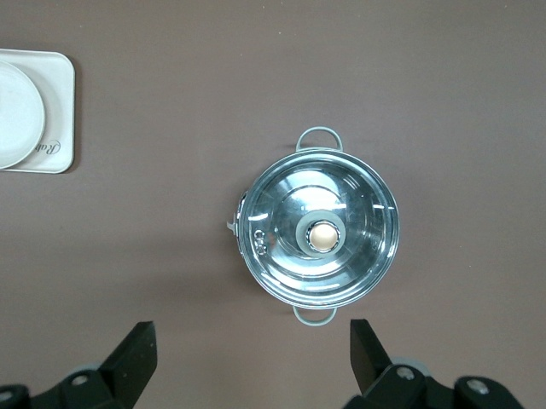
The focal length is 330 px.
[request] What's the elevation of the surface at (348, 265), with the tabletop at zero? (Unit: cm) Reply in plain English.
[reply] Relative to the tabletop, the height of the surface at (348, 265) is 6.0 centimetres.
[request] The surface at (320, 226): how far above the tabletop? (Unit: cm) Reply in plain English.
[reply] The surface at (320, 226) is 17.5 centimetres above the tabletop.
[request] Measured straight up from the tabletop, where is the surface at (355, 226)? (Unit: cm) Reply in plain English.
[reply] Relative to the tabletop, the height of the surface at (355, 226) is 5.3 centimetres.
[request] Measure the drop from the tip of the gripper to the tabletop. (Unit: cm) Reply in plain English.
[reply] To bring its tips level with the tabletop, the hand must descend 46.2 centimetres.
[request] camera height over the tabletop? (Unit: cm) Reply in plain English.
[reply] The lens's height over the tabletop is 62.2 centimetres.
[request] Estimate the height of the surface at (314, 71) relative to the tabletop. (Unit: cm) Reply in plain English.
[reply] Relative to the tabletop, the height of the surface at (314, 71) is 0.0 centimetres.
